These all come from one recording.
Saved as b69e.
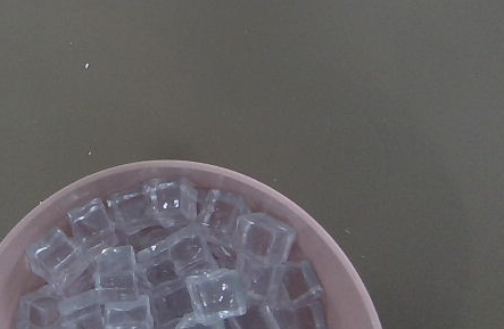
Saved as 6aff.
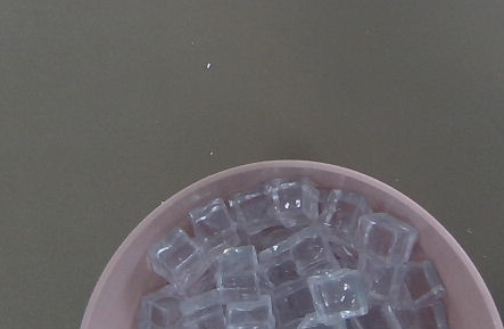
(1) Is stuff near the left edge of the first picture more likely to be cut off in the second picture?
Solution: no
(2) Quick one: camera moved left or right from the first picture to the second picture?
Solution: left
